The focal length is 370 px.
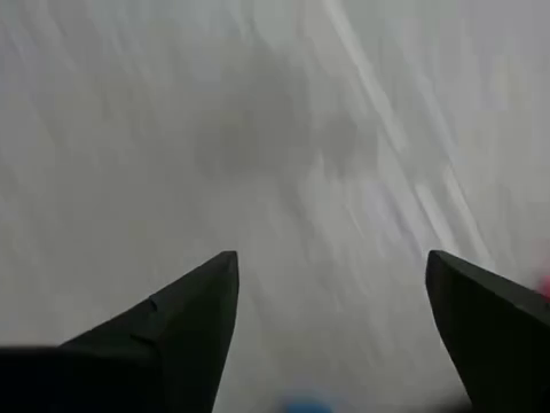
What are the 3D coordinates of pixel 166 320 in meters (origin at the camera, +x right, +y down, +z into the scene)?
(-0.019, 0.020, 0.066)

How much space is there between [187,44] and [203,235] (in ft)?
0.325

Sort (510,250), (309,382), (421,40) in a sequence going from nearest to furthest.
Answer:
(421,40) → (510,250) → (309,382)

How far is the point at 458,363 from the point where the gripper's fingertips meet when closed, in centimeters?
4.0

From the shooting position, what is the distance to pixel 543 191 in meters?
0.202

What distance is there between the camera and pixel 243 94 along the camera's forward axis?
19.0 cm

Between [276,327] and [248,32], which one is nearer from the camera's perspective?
[248,32]

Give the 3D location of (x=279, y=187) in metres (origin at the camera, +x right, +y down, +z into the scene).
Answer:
(0.002, -0.010, 0.203)

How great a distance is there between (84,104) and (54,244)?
3.15 inches

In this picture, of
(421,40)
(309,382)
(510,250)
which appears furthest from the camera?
(309,382)

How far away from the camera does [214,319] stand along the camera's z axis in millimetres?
85

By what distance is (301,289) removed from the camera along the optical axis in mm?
219

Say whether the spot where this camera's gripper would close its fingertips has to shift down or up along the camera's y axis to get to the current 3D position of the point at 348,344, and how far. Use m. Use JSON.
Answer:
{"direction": "down", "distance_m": 0.067}

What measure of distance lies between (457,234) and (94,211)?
0.204m

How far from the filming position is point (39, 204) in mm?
206

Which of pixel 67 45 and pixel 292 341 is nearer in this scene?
pixel 67 45

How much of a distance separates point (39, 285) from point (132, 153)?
9.7cm

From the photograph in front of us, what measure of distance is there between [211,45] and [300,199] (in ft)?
0.295

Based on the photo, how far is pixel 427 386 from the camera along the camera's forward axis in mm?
237

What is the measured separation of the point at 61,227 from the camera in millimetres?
210

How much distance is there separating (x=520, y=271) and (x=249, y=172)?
17.2 cm

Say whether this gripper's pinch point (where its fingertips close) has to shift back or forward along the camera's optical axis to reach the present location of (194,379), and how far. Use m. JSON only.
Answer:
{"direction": "back", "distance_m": 0.034}

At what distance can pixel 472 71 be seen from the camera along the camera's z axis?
186mm

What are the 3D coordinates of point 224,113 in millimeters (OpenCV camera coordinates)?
(-26, -48, 193)

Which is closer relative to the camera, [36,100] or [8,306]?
[36,100]

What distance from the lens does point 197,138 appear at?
0.643 ft

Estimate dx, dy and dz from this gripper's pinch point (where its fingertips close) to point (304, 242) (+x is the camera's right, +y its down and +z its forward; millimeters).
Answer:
(1, 1, 103)
